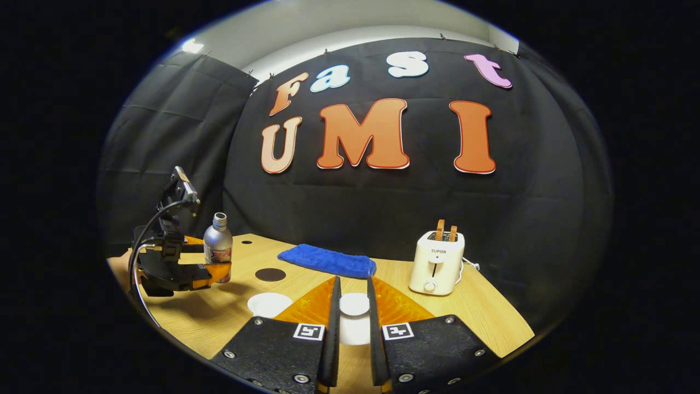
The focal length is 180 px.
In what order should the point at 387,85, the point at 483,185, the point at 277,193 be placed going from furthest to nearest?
the point at 277,193, the point at 387,85, the point at 483,185

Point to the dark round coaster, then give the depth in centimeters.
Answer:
[269,274], 44.8 centimeters

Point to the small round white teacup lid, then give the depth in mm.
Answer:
[354, 304], 105 mm

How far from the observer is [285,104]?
2.556 ft

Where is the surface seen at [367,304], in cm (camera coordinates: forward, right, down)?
(10.4, 1.1, 8.3)

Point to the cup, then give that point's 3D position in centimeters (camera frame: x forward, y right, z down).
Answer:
[269,303], at (23.1, -14.6, 20.5)

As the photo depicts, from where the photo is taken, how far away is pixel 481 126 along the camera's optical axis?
399 mm

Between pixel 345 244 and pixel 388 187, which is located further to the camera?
pixel 345 244

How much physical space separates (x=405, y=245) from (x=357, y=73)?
0.863 metres

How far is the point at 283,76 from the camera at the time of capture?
819mm

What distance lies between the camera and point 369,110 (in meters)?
0.576

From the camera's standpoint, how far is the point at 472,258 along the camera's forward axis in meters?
0.474

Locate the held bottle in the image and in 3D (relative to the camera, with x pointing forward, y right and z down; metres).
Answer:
[217,247], at (0.239, -0.248, 0.096)

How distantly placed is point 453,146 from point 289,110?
801 mm

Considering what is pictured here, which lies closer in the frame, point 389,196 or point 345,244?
point 389,196

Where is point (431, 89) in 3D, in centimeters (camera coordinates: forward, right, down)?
(46.2, 28.8, -46.2)

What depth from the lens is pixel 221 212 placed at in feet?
3.075

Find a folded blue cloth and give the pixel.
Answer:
[328, 261]

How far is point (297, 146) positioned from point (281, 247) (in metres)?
0.520

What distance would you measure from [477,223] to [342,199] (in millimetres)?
498

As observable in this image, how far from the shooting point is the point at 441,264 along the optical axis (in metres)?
0.332

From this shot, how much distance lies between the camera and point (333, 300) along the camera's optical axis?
4.16 inches
